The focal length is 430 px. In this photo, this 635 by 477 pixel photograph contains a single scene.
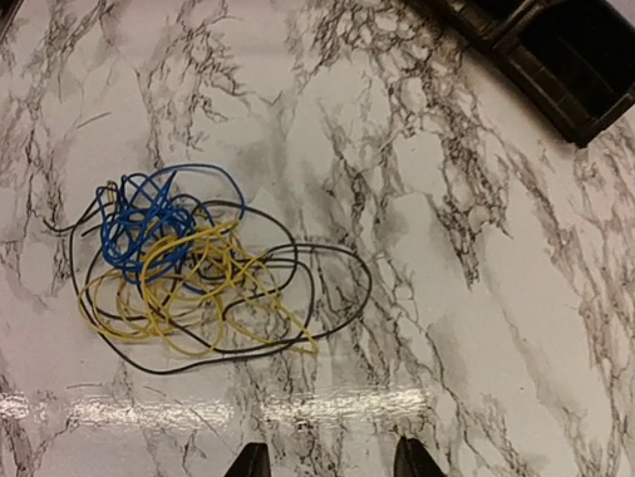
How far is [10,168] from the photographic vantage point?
0.257 metres

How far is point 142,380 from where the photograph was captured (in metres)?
0.224

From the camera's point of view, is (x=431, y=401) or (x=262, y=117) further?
(x=262, y=117)

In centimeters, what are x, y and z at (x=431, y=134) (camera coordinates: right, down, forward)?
(8.8, -8.1, 32.4)

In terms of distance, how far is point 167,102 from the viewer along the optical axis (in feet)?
0.975

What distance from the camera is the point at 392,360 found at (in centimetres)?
25.2

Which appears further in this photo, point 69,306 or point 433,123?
point 433,123

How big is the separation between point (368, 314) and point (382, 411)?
60 mm

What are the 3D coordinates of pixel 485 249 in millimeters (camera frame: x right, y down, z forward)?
(119, 7, 293)

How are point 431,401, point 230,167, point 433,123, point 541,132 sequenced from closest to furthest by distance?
1. point 431,401
2. point 230,167
3. point 433,123
4. point 541,132

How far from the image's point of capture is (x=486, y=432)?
0.797 feet

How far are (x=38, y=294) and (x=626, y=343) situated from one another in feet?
1.420

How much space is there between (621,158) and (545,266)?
0.615 feet

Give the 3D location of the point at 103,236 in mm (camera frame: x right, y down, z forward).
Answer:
(-133, -1, 247)

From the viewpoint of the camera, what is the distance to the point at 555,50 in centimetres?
40.9

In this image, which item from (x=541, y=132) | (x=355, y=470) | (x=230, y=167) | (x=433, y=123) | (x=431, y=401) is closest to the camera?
(x=355, y=470)

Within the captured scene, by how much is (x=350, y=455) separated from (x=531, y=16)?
0.369 m

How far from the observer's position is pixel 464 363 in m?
0.258

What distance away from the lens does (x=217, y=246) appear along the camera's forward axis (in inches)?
10.13

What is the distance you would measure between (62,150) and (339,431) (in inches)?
10.37

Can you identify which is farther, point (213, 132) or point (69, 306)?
point (213, 132)

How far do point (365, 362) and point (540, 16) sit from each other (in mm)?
322

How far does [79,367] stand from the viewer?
0.219 m
